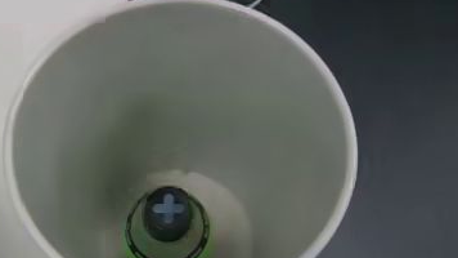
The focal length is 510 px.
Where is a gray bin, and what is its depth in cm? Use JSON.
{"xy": [63, 110], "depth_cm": 36.5}
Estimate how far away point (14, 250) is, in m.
0.513
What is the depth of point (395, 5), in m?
1.527
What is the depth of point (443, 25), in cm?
149.0
